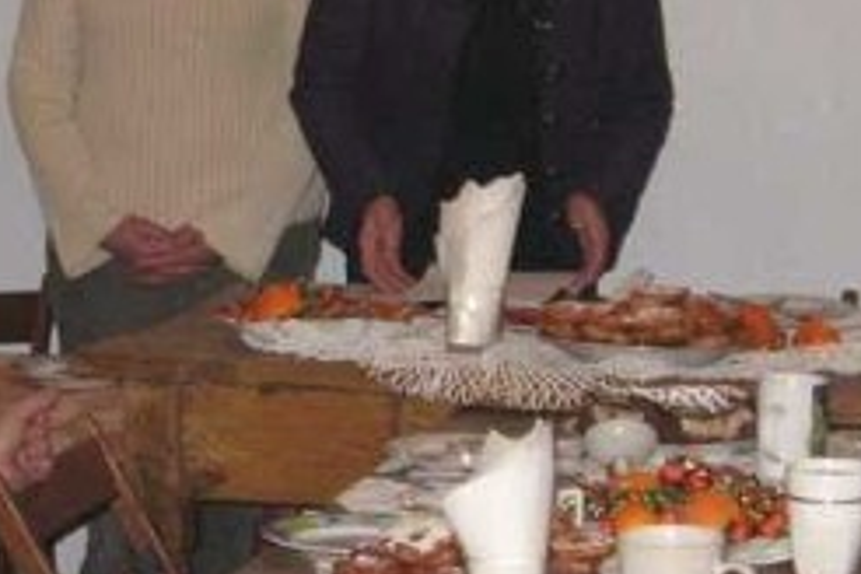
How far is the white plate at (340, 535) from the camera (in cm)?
322.7
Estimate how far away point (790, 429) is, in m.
3.467
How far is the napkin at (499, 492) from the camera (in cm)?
281.1
